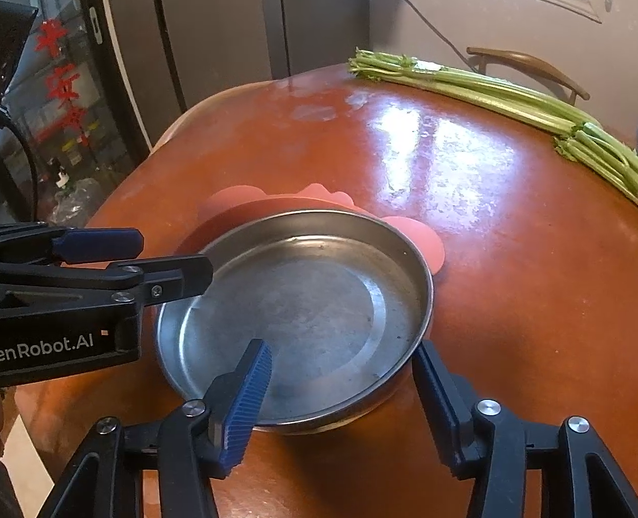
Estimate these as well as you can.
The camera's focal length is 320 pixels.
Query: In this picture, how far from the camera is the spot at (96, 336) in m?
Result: 0.068 m
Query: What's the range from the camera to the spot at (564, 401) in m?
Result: 0.133 m
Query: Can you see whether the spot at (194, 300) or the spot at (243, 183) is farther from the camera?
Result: the spot at (243, 183)
